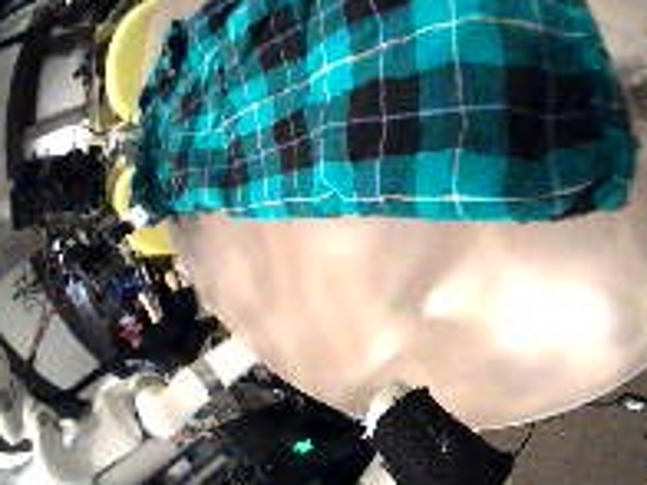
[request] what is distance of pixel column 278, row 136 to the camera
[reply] Around 20.2 centimetres.
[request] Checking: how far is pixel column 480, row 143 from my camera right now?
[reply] Maybe 9.3 centimetres.
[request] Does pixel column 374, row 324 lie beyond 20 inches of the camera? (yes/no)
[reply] No.
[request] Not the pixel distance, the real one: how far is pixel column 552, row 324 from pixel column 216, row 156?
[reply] Estimated: 33.6 centimetres.
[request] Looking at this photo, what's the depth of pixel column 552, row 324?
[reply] It's roughly 10.8 centimetres from the lens.
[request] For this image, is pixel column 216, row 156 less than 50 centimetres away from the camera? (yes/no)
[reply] Yes.
